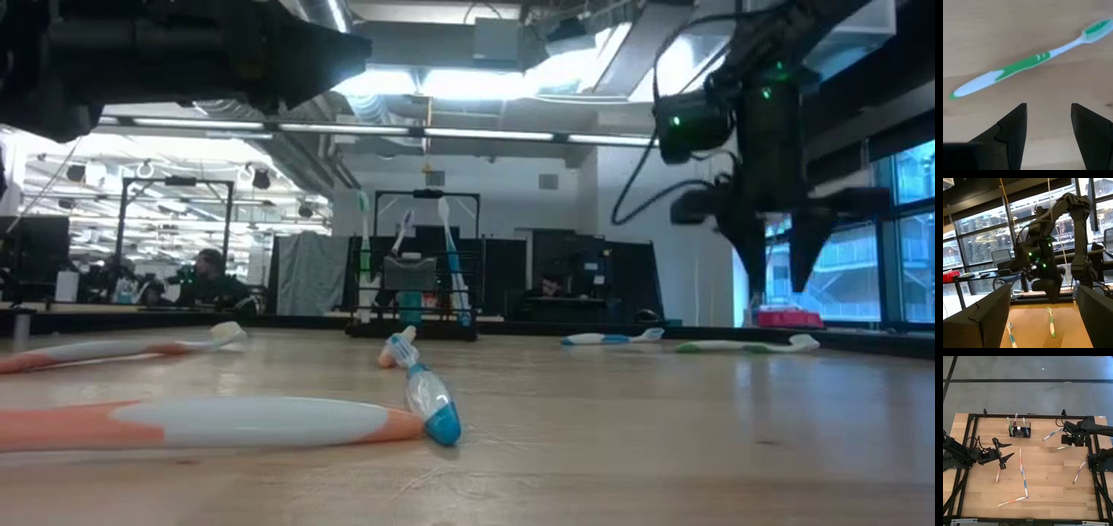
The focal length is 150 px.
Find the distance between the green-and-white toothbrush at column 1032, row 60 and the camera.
15.8 cm

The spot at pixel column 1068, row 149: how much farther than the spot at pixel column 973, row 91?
3.0 cm

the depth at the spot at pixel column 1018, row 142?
7.5 cm

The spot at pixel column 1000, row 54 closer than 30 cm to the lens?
yes

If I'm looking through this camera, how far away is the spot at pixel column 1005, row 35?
15.2 cm

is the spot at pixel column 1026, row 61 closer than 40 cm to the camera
yes

